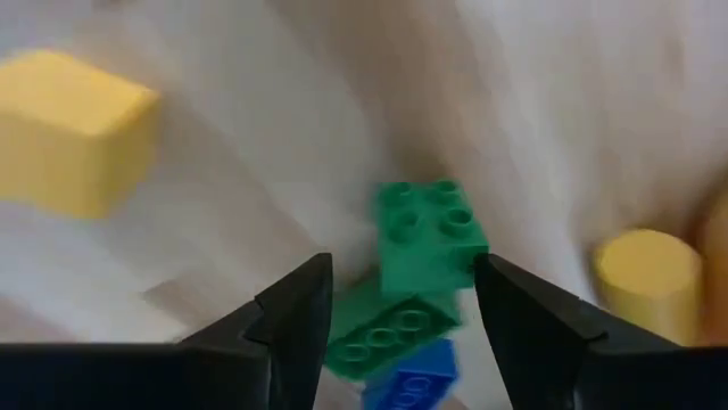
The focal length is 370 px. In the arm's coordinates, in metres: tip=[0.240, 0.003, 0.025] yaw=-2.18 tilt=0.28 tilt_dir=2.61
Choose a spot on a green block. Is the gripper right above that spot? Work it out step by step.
Green block: pixel (432, 236)
Spot straight below the gripper: (404, 265)
Error right in the image ≈ 0.010 m
Error up in the image ≈ 0.005 m
Image right, in the arm's axes = (cos(yaw), sin(yaw)) = (cos(-2.18), sin(-2.18)) = (-0.572, -0.820)
Image up, in the arm's axes = (-sin(yaw), cos(yaw)) = (0.820, -0.572)
Move = error right · image right + error up · image up = 0.010 · (-0.572, -0.820) + 0.005 · (0.820, -0.572) = (-0.002, -0.011) m
New position = tip + move = (0.240, 0.003) + (-0.002, -0.011) = (0.238, -0.008) m
Length of the move = √((-0.002)² + (-0.011)²) = 0.011 m
Lined up (within 0.02 m)? 0.011 < 0.02, so yes
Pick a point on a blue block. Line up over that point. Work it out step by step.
Blue block: pixel (414, 375)
Spot straight below the gripper: (404, 265)
Error right in the image ≈ 0.011 m
Error up in the image ≈ -0.082 m
Image right, in the arm's axes = (cos(yaw), sin(yaw)) = (cos(-2.18), sin(-2.18)) = (-0.572, -0.820)
Image up, in the arm's axes = (-sin(yaw), cos(yaw)) = (0.820, -0.572)
Move = error right · image right + error up · image up = 0.011 · (-0.572, -0.820) + (-0.082) · (0.820, -0.572) = (-0.074, 0.038) m
New position = tip + move = (0.240, 0.003) + (-0.074, 0.038) = (0.166, 0.041) m
Length of the move = √((-0.074)² + 0.038²) = 0.083 m
Lined up already (within 0.02 m)? 0.083 ≥ 0.02, so no
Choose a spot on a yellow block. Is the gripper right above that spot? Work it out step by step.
Yellow block: pixel (74, 131)
Spot straight below the gripper: (404, 265)
Error right in the image ≈ -0.082 m
Error up in the image ≈ 0.042 m
Image right, in the arm's axes = (cos(yaw), sin(yaw)) = (cos(-2.18), sin(-2.18)) = (-0.572, -0.820)
Image up, in the arm's axes = (-sin(yaw), cos(yaw)) = (0.820, -0.572)
Move = error right · image right + error up · image up = -0.082 · (-0.572, -0.820) + 0.042 · (0.820, -0.572) = (0.081, 0.043) m
New position = tip + move = (0.240, 0.003) + (0.081, 0.043) = (0.321, 0.046) m
Length of the move = √(0.081² + 0.043²) = 0.092 m
Lined up (within 0.02 m)? 0.092 ≥ 0.02, so no
